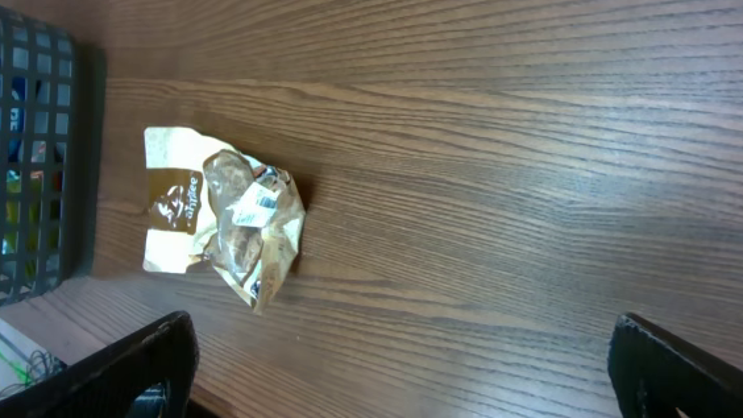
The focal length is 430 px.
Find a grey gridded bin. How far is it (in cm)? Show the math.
Position in the image: (45, 73)
Endpoints: (44, 23), (44, 292)
Size in pixels = 292 - 23 = 269 px
Actual size ≈ 34.5 cm
Distance from the camera = focal length * actual size / size in pixels = 430 * 34.5 / 269 = 55.1 cm
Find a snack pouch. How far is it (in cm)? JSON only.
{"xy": [227, 211], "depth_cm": 39.1}
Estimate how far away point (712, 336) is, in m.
0.26
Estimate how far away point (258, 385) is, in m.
0.44
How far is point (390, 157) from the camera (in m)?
0.37
